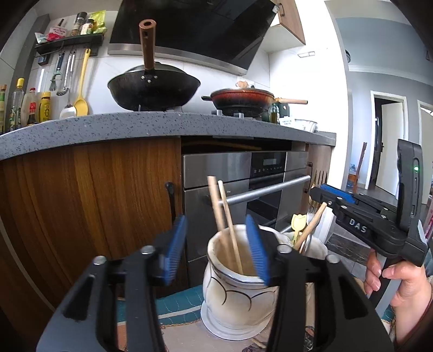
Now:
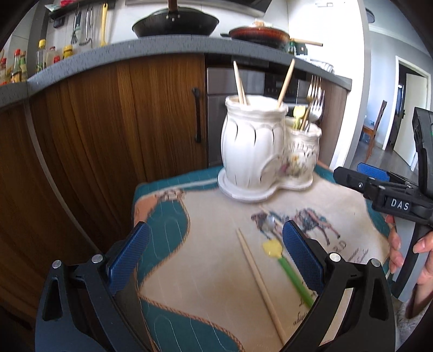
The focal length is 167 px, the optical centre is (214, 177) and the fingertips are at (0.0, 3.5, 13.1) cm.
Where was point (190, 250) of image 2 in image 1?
out of view
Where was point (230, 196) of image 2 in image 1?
[216, 335]
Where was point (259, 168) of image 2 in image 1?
[254, 321]
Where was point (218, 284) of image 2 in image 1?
out of view
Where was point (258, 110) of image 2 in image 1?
[254, 282]
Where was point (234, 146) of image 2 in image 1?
[222, 308]
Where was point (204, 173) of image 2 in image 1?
[183, 298]
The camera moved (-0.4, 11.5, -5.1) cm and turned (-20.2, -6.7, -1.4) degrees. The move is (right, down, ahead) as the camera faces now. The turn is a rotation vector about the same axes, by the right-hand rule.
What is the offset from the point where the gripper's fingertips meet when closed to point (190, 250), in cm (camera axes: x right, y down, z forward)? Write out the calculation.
Same point in image 1: out of view, so can't triangulate
Depth by eye ~ 19.4 cm
Right of the camera ~ -3.0 cm
Down from the camera ~ 9.1 cm
Offset = (right, down, depth) - fingertips = (-3.0, 9.1, 19.4) - (0.0, 3.5, 13.1) = (-3.0, 5.6, 6.3) cm
Would closing now pinch that exact spot? no
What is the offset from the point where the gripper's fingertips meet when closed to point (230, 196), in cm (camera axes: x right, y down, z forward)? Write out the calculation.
Same point in image 1: (216, 335)
Lens distortion: too large to triangulate
Depth by eye ~ 25.4 cm
Right of the camera = (x - centre x) * depth / focal length = (230 - 214) * 25.4 / 167 = 2.4 cm
Down from the camera = (y - centre y) * depth / focal length = (196 - 177) * 25.4 / 167 = 2.9 cm
Offset = (right, down, depth) - fingertips = (2.4, 2.9, 25.4) - (0.0, 3.5, 13.1) = (2.4, -0.6, 12.3) cm
Would closing now pinch that exact spot? no
